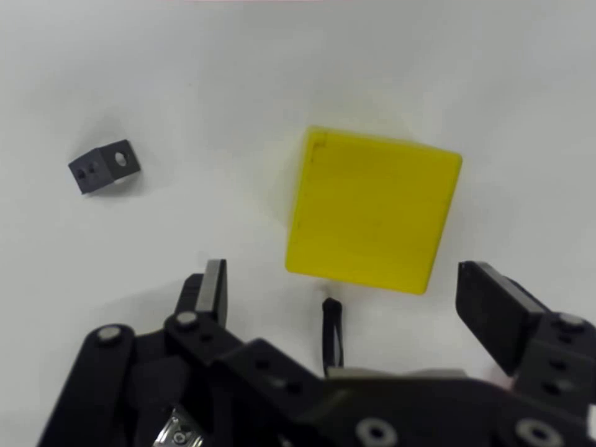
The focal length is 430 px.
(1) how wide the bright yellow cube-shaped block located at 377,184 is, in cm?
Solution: 4.9 centimeters.
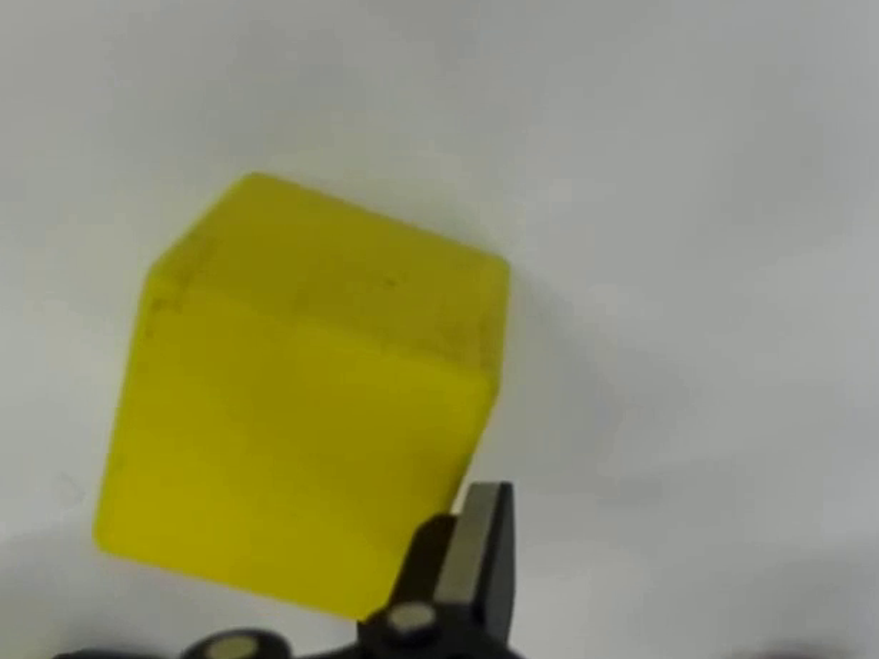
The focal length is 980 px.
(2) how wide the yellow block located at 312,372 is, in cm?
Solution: 4.9 centimeters.
